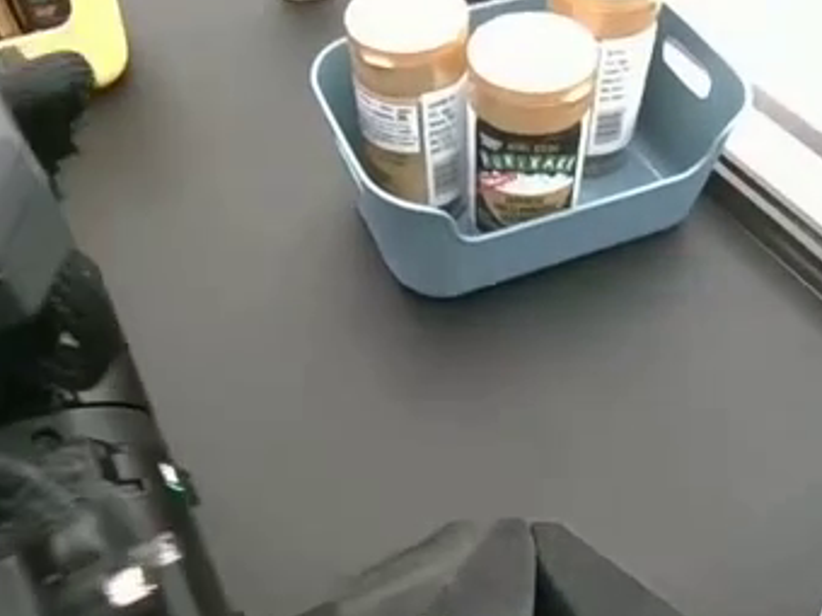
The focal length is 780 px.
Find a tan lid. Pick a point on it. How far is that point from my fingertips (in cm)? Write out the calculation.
Where the fingertips would meet: pixel (536, 546), depth ≈ 10.9 cm
Tan lid: pixel (404, 15), depth ≈ 36.6 cm
Forward = object depth - fingertip depth = 36.6 - 10.9 = 25.7 cm
Right of the fingertips ≈ -3.7 cm
Down from the fingertips ≈ -20.6 cm
Distance = √(forward² + right² + down²) = √(25.7² + (-3.7)² + (-20.6)²) = 33.1 cm
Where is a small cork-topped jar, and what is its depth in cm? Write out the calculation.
Location: (530, 47)
Edge pixels: (474, 122), (586, 119)
Size in pixels = √((586 - 474)² + (122 - 119)²) = 112 px
True size ≈ 5.1 cm
Depth = focal length × true size / size in pixels = 780 × 5.1 / 112 = 35.5 cm
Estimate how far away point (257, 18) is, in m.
0.571
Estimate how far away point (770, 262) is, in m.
0.433
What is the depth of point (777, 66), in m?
2.006
